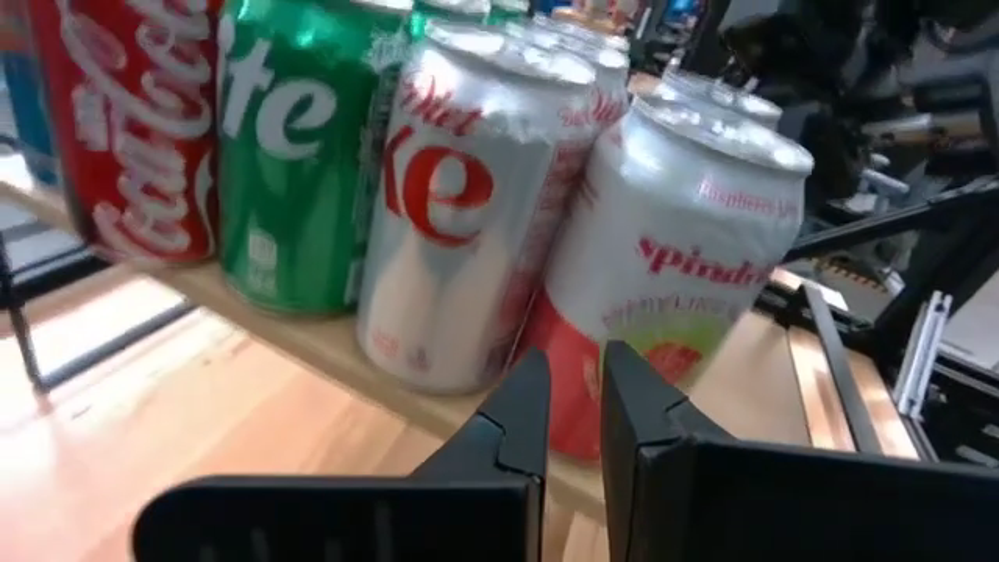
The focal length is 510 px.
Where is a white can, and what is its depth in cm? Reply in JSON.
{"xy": [675, 242], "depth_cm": 13.4}
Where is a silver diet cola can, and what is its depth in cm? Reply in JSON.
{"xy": [490, 125], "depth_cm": 13.6}
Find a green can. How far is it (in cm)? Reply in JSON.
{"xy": [306, 49], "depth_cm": 14.7}
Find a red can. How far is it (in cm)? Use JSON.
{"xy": [127, 52], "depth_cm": 15.8}
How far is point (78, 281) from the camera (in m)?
0.387
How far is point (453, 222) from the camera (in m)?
0.150
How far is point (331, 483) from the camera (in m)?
0.035
